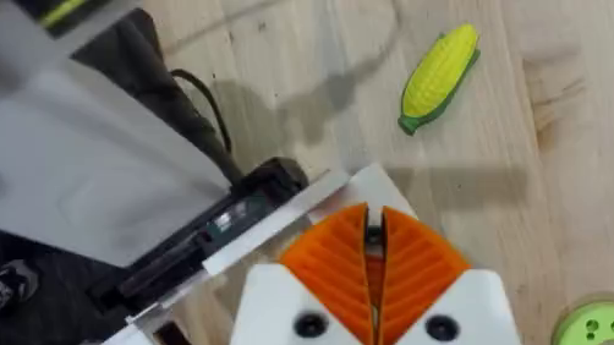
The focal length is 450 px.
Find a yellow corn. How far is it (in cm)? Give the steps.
Location: (439, 74)
Opposite edges: (402, 130), (472, 25)
Size in pixels = √((472 - 402)² + (130 - 25)²) = 126 px
Physical size ≈ 9.4 cm
Distance = focal length × physical size / size in pixels = 450 × 9.4 / 126 = 33.6 cm
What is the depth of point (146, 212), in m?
0.169
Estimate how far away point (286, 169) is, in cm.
19.1
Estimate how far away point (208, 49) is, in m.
0.369
